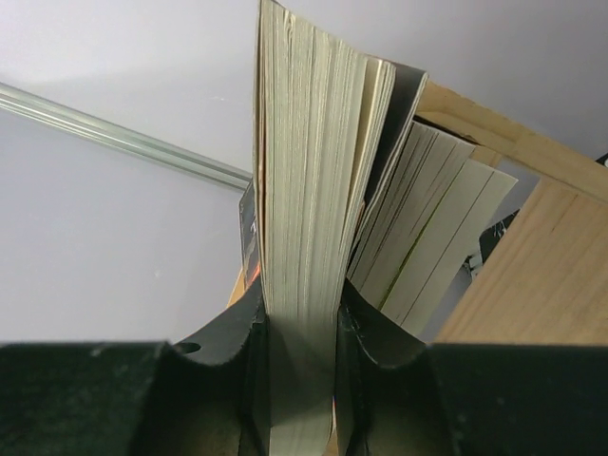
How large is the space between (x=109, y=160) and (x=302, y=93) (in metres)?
0.637

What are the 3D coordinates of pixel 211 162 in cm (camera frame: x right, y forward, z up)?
(-17.1, 66.1, 12.3)

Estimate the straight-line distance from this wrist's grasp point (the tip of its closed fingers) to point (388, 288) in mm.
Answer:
37

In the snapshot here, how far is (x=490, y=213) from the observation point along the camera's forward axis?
0.493ft

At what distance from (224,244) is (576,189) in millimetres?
526

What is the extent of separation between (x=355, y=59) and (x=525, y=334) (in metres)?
0.364

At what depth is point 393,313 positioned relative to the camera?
16.2 centimetres

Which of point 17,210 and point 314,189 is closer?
point 314,189

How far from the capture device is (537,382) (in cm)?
3.2

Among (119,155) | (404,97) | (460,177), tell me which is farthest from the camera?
(119,155)

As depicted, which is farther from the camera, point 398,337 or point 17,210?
point 17,210

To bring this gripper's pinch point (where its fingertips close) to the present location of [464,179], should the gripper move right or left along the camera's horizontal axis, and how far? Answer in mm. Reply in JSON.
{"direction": "right", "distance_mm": 63}

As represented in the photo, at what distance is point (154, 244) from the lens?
1.939 ft

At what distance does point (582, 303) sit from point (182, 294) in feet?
1.642

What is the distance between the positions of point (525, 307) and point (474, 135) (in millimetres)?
271

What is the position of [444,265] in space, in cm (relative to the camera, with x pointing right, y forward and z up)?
(5.8, 15.7, -1.4)

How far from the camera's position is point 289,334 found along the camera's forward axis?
10.1 centimetres

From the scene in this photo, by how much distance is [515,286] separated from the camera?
38.6 centimetres

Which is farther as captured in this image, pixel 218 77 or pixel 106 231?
pixel 106 231

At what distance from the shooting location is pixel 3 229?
52.8 centimetres

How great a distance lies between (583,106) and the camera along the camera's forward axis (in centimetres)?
50.2

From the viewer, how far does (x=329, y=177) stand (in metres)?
0.090

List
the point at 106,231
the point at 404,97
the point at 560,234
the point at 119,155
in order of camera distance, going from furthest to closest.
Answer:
1. the point at 119,155
2. the point at 106,231
3. the point at 560,234
4. the point at 404,97

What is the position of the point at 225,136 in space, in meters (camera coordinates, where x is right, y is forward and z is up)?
(-0.136, 0.616, 0.159)

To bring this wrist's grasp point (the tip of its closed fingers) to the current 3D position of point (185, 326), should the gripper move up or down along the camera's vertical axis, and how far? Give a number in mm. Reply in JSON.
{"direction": "down", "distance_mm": 121}

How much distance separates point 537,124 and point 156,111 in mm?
578

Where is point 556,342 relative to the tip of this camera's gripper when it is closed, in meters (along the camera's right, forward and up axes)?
(0.221, 0.176, -0.078)
